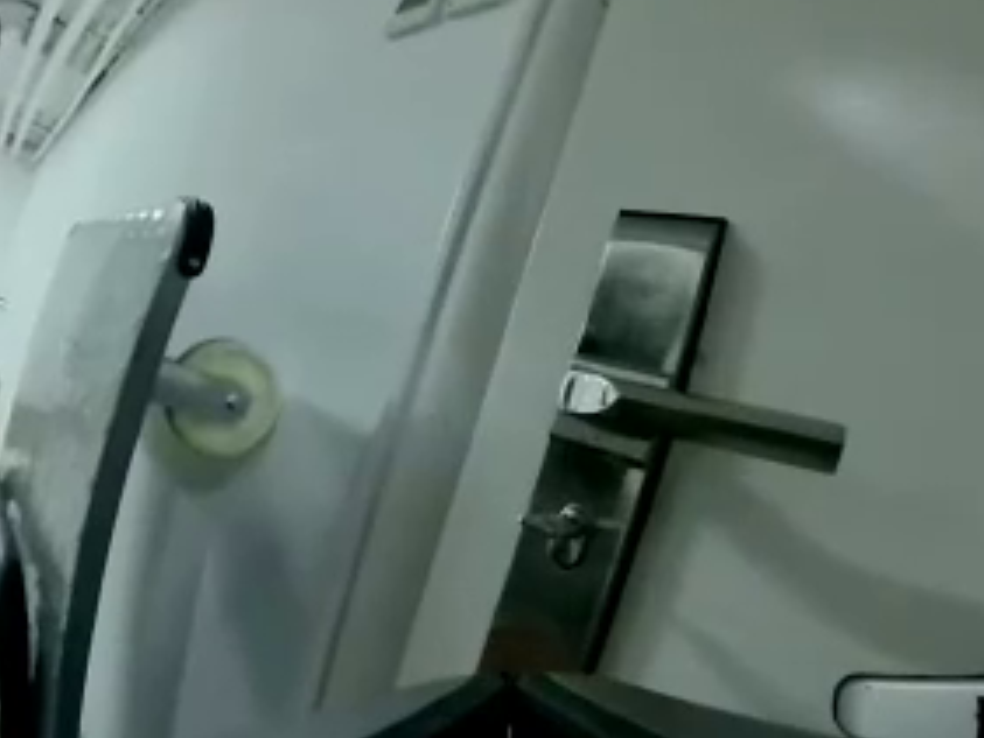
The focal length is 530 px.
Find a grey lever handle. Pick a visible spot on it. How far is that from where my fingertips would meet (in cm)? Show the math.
Where the fingertips would meet: pixel (531, 658), depth ≈ 11.0 cm
Grey lever handle: pixel (614, 403), depth ≈ 23.4 cm
Ahead = object depth − fingertip depth = 23.4 − 11.0 = 12.4 cm
Right of the fingertips ≈ 4.6 cm
Down from the fingertips ≈ -5.8 cm
Distance = √(ahead² + right² + down²) = √(12.4² + 4.6² + (-5.8)²) = 14.4 cm
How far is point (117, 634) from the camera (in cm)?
72.5
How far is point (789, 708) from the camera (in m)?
0.227
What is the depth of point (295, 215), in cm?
63.0
